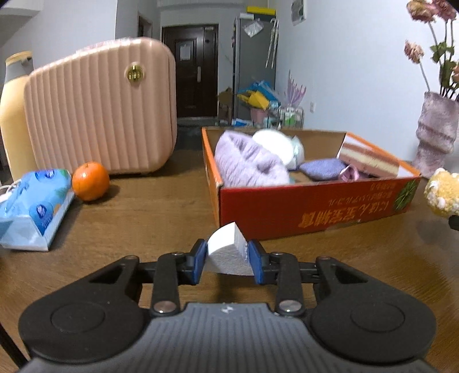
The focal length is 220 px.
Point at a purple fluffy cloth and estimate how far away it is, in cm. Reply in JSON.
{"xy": [244, 163], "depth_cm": 20.9}
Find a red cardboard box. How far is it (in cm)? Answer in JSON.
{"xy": [306, 206], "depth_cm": 21.2}
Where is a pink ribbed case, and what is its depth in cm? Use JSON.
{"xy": [85, 113], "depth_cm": 28.0}
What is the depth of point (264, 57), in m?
2.425
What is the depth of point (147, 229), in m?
0.241
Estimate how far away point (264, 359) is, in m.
0.039
